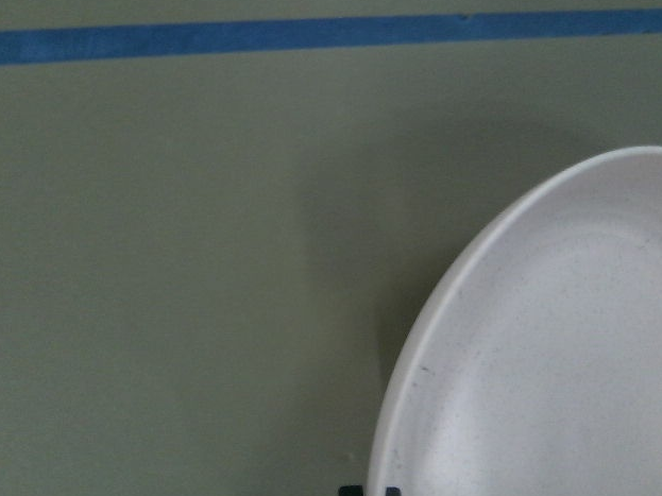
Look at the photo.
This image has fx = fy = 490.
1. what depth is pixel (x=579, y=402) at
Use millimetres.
Roughly 187 mm
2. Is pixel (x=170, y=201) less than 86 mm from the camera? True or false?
False
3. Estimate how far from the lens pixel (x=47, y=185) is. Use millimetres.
Roughly 159 mm
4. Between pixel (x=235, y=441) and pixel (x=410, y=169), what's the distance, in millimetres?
Roughly 118 mm
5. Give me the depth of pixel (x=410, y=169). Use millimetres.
Roughly 187 mm
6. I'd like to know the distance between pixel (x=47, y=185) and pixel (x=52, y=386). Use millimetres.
Roughly 66 mm
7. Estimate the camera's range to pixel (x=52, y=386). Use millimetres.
Roughly 164 mm
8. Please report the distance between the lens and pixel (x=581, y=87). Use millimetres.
Roughly 204 mm
